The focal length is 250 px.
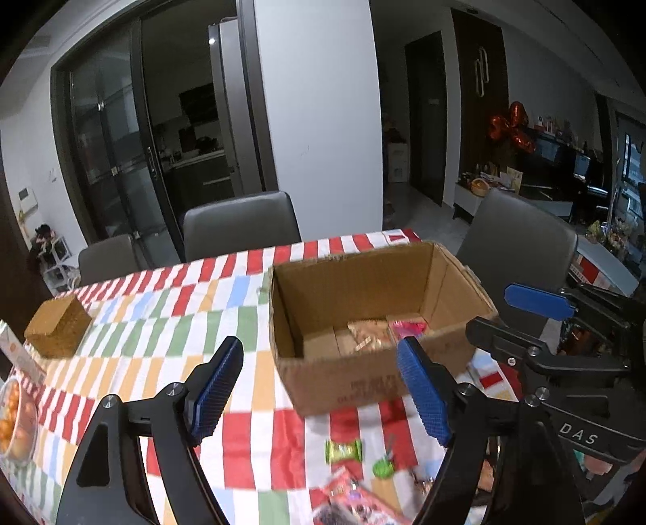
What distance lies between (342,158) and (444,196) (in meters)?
1.780

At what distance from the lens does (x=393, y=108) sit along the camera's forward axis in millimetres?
2897

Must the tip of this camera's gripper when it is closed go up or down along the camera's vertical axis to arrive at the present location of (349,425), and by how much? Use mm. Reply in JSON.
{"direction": "down", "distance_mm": 157}

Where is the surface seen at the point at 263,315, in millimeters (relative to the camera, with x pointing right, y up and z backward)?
(-106, -75, -451)

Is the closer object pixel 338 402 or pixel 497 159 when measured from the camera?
pixel 338 402

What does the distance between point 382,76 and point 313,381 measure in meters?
3.982

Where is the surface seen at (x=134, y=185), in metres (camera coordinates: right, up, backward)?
(-1.222, 0.587, -1.220)

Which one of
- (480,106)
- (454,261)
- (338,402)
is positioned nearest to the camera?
(338,402)

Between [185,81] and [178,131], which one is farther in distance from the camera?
[178,131]

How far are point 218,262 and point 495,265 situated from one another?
2.687 ft

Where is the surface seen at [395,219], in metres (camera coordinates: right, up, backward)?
(0.755, 0.557, -2.363)

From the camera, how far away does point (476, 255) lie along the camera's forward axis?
0.709 metres

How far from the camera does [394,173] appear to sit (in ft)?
10.566

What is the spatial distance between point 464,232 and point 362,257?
2.231 m

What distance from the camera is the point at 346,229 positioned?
1.498m

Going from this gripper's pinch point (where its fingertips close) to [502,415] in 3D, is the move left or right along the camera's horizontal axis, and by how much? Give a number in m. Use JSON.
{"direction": "right", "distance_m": 0.062}

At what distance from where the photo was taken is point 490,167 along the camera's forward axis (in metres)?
1.913

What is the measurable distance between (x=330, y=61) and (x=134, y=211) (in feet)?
5.033

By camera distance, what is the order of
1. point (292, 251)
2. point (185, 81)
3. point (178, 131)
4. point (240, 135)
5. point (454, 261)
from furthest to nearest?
point (178, 131) → point (185, 81) → point (240, 135) → point (292, 251) → point (454, 261)

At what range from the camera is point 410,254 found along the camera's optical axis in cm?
32.2

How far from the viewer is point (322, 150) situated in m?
1.192

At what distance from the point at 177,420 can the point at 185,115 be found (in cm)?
384.4

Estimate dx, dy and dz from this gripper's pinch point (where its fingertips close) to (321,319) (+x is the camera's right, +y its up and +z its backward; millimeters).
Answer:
(3, -33, -244)

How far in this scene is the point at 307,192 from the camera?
1327mm

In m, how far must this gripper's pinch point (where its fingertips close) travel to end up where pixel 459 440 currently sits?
0.090

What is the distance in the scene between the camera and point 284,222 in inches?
28.83

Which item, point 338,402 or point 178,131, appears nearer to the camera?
point 338,402
